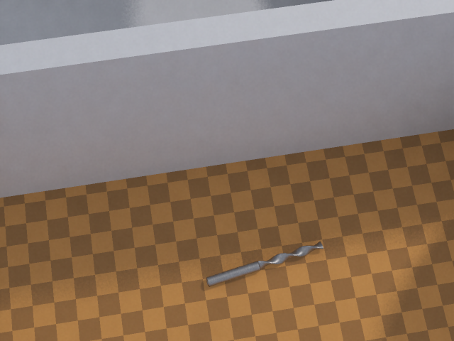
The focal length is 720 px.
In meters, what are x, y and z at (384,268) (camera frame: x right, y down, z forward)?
(0.073, 0.046, 0.334)

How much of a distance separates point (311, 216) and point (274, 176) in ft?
0.085

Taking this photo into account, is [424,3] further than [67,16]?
No

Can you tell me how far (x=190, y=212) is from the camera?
34.0 centimetres

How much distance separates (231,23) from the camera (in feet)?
0.778

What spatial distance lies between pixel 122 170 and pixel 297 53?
0.117m

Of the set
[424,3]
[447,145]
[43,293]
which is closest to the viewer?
[424,3]

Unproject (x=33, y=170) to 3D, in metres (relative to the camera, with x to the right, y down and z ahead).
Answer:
(-0.084, 0.000, 0.313)

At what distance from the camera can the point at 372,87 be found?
0.290 m

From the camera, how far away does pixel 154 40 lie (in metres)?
0.234

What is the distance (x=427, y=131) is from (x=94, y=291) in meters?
0.177

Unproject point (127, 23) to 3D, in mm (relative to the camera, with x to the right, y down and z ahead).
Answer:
(-51, -75, 368)

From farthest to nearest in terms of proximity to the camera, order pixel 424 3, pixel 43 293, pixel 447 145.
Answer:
pixel 447 145 → pixel 43 293 → pixel 424 3

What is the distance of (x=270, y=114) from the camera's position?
299 mm

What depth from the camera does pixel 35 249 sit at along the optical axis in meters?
0.333

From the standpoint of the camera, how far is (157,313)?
0.325 meters

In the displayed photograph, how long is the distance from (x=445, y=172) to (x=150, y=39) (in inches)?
7.10

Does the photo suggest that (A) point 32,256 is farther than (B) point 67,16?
No

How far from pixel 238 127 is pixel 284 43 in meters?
0.071

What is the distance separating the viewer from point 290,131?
32.1 cm

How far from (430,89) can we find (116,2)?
6.56 inches

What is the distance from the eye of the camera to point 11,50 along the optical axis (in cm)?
23.2

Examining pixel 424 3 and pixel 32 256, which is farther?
pixel 32 256
